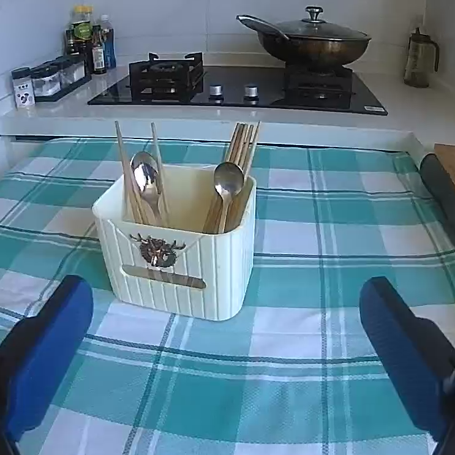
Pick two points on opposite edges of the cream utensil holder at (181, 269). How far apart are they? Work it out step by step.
Physical size: about 17.8 cm
Edges: (169, 311), (176, 165)
Size in the image = sqrt((176 - 169)^2 + (311 - 165)^2) = 146 px
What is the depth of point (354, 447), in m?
0.25
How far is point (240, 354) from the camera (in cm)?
35.9
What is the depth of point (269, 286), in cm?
44.8
